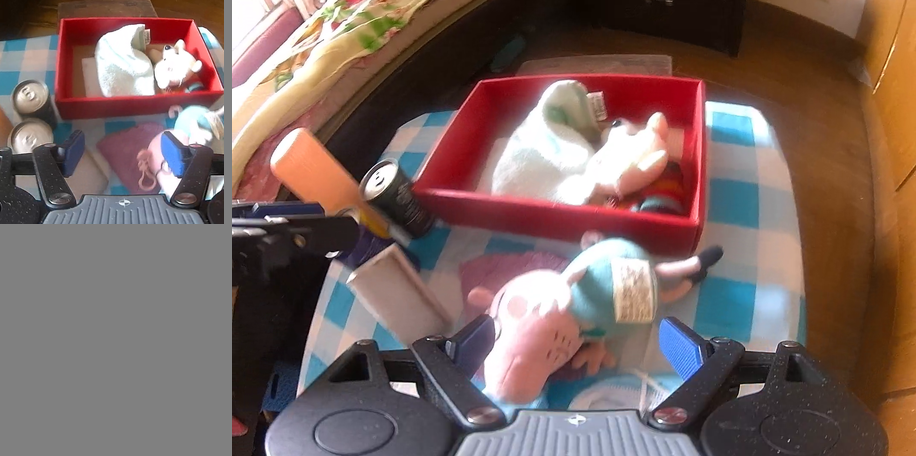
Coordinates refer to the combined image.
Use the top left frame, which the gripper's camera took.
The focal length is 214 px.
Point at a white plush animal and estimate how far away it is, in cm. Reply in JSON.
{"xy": [174, 69], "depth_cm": 36.0}
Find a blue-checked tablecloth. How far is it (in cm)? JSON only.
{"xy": [31, 48], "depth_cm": 42.7}
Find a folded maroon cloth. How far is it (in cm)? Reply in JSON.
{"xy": [125, 148], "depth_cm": 32.8}
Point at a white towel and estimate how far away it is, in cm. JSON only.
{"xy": [122, 65], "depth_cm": 40.1}
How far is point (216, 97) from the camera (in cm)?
35.5
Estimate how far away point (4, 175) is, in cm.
6.8
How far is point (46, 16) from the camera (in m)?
0.873
